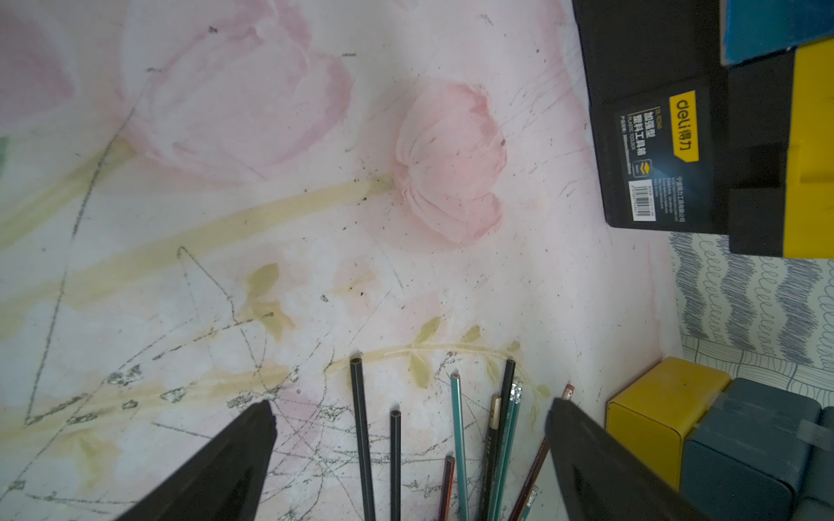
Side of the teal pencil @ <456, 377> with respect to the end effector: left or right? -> right
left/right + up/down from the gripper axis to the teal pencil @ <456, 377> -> Right 1.4 inches and down 3.8 inches
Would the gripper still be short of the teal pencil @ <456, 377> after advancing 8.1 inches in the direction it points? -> No
